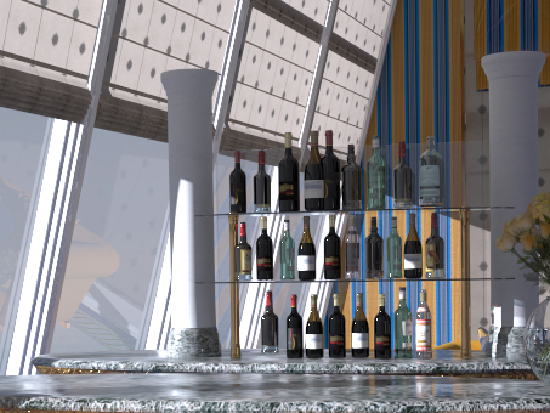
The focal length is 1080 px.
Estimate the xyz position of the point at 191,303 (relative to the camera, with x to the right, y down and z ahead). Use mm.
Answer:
(-331, 381, 4228)

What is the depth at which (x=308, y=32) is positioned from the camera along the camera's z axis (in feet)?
26.1

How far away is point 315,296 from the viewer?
4.08 meters

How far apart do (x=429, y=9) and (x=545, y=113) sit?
1.36m

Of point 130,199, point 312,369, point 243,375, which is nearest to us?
point 243,375

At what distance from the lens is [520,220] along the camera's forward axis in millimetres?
2898

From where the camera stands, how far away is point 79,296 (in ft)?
92.0

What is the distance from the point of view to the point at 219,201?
14.1 feet

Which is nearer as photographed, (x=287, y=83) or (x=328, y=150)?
(x=328, y=150)

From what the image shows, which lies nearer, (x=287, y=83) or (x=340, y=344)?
(x=340, y=344)

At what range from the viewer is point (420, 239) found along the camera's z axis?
413 cm

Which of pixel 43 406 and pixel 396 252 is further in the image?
pixel 396 252

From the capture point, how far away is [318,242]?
4.21 metres

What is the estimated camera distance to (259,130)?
24.7ft

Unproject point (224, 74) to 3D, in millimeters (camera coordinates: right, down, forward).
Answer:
(-321, -818, 6839)

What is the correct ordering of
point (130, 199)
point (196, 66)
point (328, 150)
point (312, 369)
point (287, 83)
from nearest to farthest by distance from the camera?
point (312, 369)
point (328, 150)
point (196, 66)
point (287, 83)
point (130, 199)

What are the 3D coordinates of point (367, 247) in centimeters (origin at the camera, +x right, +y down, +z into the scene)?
(38, 17, 448)

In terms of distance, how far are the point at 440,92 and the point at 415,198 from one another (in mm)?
5416

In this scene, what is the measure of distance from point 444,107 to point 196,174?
18.0 feet

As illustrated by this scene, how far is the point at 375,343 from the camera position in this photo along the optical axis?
402 cm

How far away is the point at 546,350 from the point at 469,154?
1.41 m

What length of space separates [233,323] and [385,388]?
1.17m

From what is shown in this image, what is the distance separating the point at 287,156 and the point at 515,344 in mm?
1108
